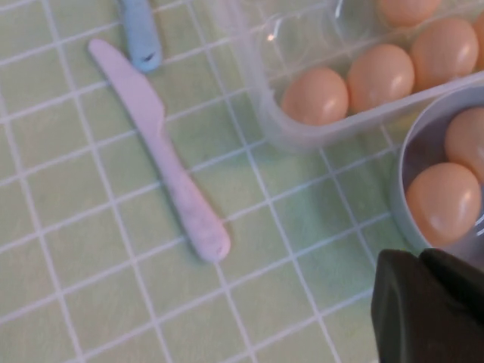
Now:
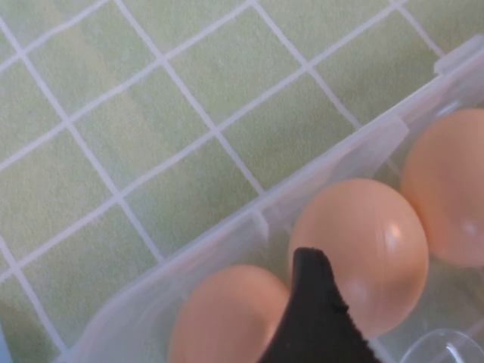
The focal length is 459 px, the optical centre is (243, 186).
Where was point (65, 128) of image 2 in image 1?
out of view
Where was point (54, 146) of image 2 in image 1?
out of view
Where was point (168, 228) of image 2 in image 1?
out of view
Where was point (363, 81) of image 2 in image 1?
out of view
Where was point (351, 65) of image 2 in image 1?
out of view
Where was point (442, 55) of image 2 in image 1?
out of view
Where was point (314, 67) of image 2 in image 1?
out of view
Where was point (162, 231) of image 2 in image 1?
out of view
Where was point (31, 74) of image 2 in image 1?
out of view
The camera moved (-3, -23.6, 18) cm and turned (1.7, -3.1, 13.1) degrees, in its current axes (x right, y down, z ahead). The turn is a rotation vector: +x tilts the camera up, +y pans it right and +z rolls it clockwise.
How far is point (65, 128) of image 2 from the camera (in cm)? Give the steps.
In image 1: out of view, so can't triangulate
Depth ≈ 19.4 cm
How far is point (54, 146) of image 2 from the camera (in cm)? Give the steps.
In image 1: out of view, so can't triangulate
Depth ≈ 19.3 cm
